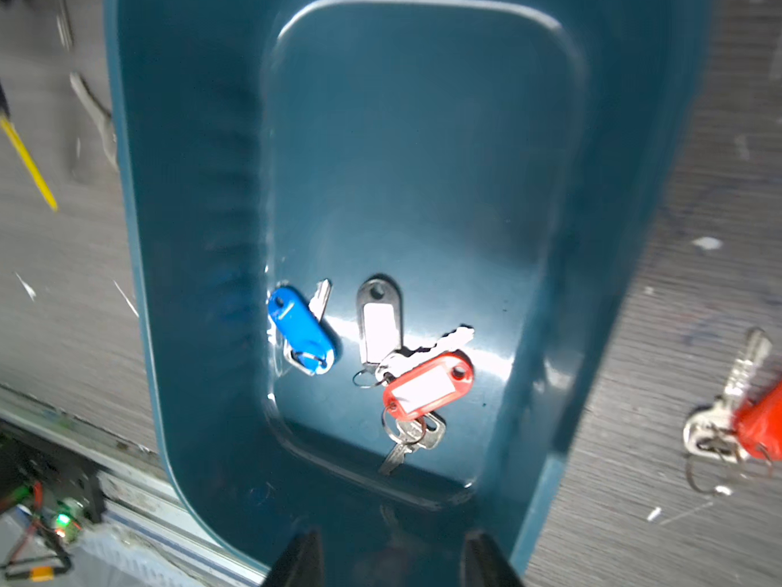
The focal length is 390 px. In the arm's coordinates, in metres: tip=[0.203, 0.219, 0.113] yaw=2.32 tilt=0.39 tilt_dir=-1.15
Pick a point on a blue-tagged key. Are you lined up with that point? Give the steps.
Blue-tagged key: pixel (310, 349)
Spot straight below the gripper: (484, 373)
Offset right in the image ≈ -0.091 m
Offset up in the image ≈ 0.001 m
Image right, in the arm's axes = (cos(yaw), sin(yaw)) = (cos(2.32), sin(2.32)) = (-0.681, 0.732)
Image up, in the arm's axes = (-sin(yaw), cos(yaw)) = (-0.732, -0.681)
Move = offset right × image right + offset up × image up = -0.091 × (-0.681, 0.732) + 0.001 × (-0.732, -0.681) = (0.061, -0.067) m
New position = tip + move = (0.203, 0.219) + (0.061, -0.067) = (0.264, 0.152) m
Length of the move = √(0.061² + (-0.067)²) = 0.091 m
Lined up (within 0.02 m)? 0.091 ≥ 0.02, so no
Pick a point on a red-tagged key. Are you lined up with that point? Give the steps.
Red-tagged key: pixel (432, 385)
Spot straight below the gripper: (484, 373)
Offset right in the image ≈ -0.024 m
Offset up in the image ≈ -0.008 m
Image right, in the arm's axes = (cos(yaw), sin(yaw)) = (cos(2.32), sin(2.32)) = (-0.681, 0.732)
Image up, in the arm's axes = (-sin(yaw), cos(yaw)) = (-0.732, -0.681)
Move = offset right × image right + offset up × image up = -0.024 × (-0.681, 0.732) + (-0.008) × (-0.732, -0.681) = (0.022, -0.012) m
New position = tip + move = (0.203, 0.219) + (0.022, -0.012) = (0.225, 0.207) m
Length of the move = √(0.022² + (-0.012)²) = 0.025 m
Lined up (within 0.02 m)? 0.025 ≥ 0.02, so no
